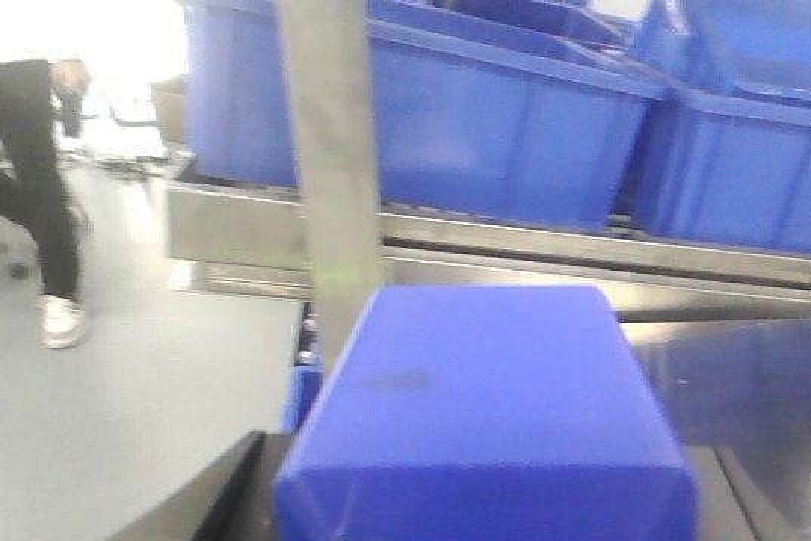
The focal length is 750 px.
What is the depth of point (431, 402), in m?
0.09
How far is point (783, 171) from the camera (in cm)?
77.9
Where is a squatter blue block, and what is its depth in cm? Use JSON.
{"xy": [488, 494], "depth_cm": 7.4}
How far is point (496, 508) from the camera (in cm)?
7.4
